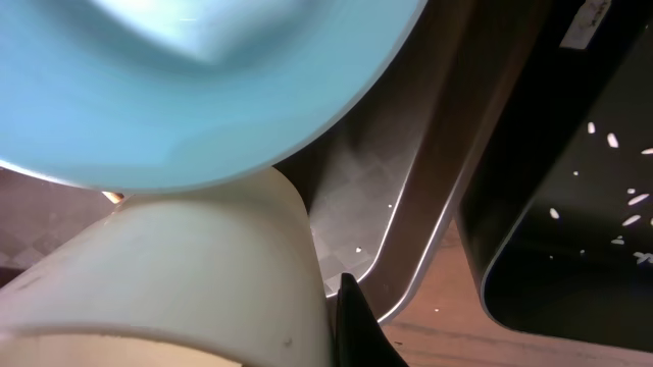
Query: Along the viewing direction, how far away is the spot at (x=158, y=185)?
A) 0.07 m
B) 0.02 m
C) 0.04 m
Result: A)
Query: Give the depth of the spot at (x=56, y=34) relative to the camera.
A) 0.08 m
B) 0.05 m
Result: A)
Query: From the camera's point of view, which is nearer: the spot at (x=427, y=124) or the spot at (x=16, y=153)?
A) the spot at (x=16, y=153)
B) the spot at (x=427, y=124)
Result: A)
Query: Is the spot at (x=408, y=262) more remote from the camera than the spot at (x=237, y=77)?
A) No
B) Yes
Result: B)
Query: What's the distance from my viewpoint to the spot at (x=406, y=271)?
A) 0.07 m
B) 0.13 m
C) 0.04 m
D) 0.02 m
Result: B)
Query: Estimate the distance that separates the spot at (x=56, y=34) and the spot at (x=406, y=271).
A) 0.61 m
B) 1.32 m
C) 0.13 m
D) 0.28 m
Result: C)
